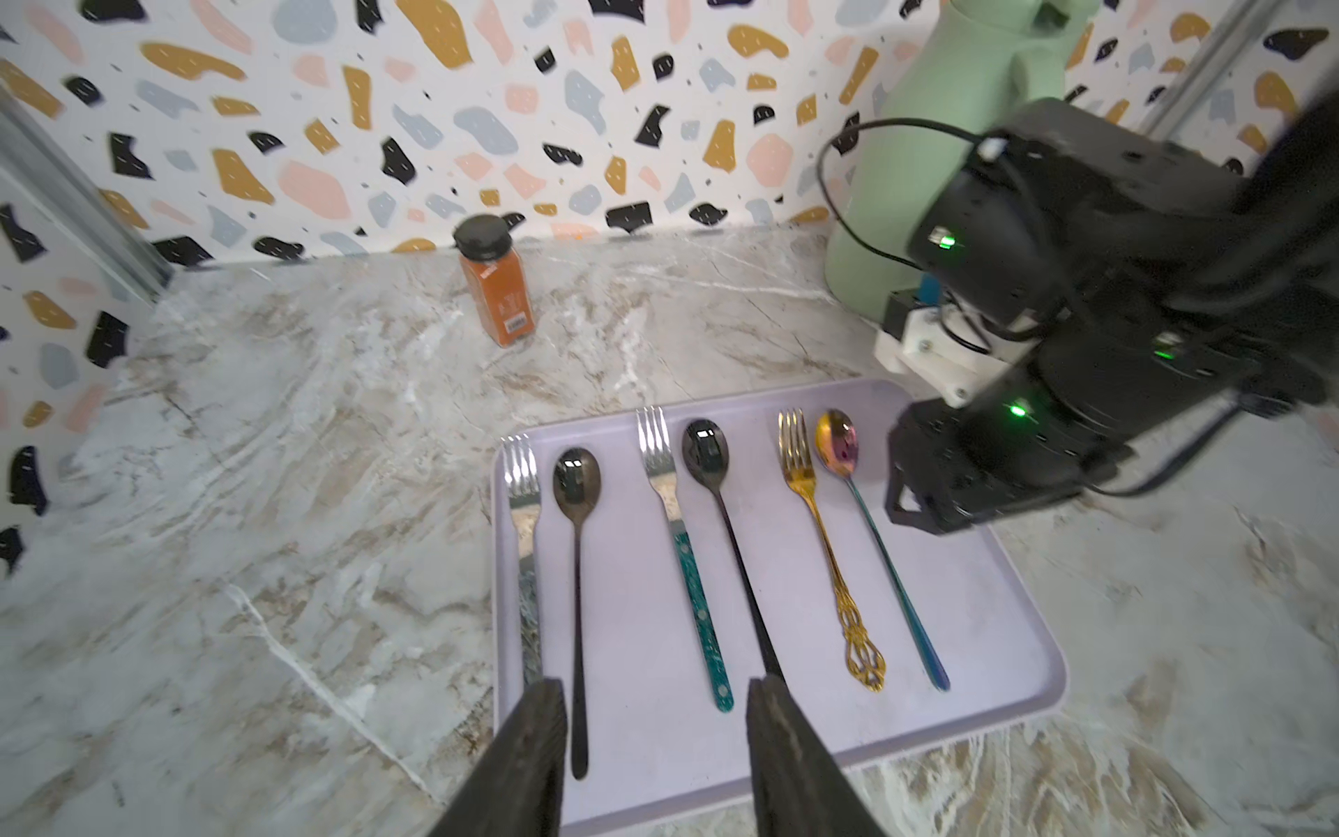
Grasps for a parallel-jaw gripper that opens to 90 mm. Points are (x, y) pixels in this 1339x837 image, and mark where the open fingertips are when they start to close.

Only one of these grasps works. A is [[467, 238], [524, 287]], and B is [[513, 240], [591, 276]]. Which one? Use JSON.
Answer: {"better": "A", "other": "slips"}

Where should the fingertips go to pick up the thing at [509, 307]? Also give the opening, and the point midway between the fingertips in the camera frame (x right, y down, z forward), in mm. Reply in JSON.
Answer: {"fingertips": [[457, 280], [522, 248]], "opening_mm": 63, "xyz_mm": [-148, -131, 400]}

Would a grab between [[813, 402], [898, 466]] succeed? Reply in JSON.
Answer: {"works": false, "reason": "slips"}

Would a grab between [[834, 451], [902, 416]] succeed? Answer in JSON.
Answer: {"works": false, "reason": "finger_hits_object"}

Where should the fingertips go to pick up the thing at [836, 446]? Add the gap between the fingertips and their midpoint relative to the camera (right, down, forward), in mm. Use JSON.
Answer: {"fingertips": [[795, 466], [872, 437]], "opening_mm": 78, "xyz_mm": [146, 19, 400]}

